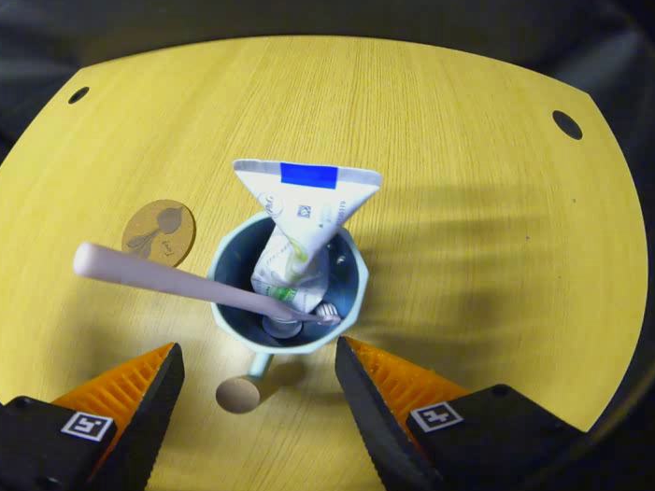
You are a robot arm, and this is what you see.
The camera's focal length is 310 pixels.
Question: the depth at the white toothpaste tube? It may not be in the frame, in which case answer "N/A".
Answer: Approximately 4.3 inches.

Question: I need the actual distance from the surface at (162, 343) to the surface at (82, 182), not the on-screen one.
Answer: Approximately 10.6 inches.

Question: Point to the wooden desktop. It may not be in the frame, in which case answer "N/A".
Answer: (462, 232)

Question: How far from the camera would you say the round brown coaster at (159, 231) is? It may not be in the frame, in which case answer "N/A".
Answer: Approximately 10.2 inches.

